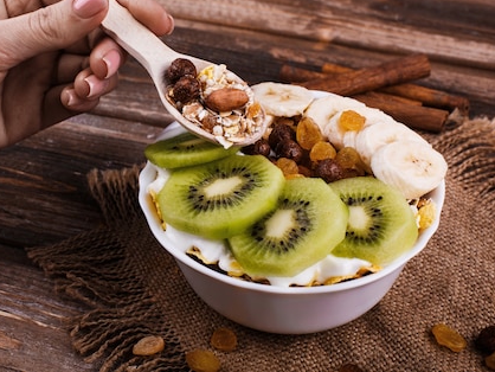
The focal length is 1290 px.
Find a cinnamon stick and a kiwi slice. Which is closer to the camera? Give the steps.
Cinnamon stick: at (380, 102), depth ≈ 68.4 cm
Kiwi slice: at (219, 196), depth ≈ 56.4 cm
Comparison: 56.4 < 68.4
Closer to the camera: kiwi slice
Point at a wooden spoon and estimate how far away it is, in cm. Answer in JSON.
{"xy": [114, 18], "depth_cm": 62.4}
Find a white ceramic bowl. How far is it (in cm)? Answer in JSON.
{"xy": [283, 297], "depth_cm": 54.2}
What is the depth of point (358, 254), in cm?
54.8
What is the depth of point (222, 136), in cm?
57.8
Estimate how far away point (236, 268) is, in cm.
54.9
